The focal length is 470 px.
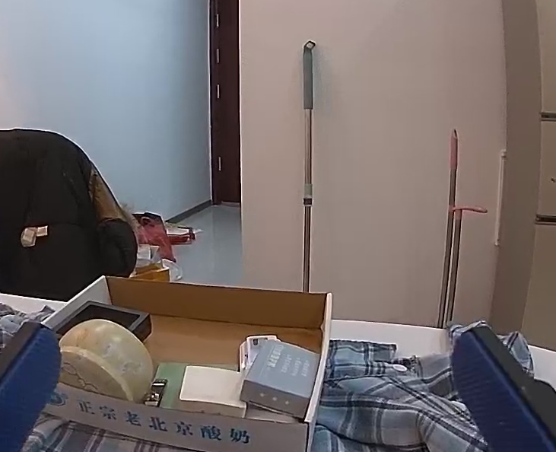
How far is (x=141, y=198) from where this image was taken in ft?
11.176

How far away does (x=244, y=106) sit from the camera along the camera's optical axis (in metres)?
1.671

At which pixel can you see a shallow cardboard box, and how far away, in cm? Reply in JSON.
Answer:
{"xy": [179, 427], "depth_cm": 28.4}

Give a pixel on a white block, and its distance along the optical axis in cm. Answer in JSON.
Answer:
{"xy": [213, 385], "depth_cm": 32.0}

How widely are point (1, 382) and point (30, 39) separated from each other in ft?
8.475

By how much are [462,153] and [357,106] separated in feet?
1.308

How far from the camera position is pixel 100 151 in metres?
2.851

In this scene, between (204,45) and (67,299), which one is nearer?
(67,299)

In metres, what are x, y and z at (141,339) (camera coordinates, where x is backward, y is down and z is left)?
(-0.398, 0.103, 0.120)

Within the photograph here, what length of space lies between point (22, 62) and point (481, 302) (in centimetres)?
240.7

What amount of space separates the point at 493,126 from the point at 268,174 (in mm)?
822

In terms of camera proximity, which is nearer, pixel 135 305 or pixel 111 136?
pixel 135 305

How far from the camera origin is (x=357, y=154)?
159.9cm

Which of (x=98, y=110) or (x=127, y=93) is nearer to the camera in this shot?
(x=98, y=110)

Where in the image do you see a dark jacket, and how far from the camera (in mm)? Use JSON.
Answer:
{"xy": [42, 210], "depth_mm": 1405}

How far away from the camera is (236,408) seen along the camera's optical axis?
301mm

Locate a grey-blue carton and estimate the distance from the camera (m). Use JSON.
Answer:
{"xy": [281, 374], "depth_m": 0.318}

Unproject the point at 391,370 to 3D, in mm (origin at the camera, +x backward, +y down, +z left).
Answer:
(-367, 120, -94)

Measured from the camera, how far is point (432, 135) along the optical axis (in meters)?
1.515

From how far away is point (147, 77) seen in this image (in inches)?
131.72

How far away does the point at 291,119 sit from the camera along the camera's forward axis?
5.364ft
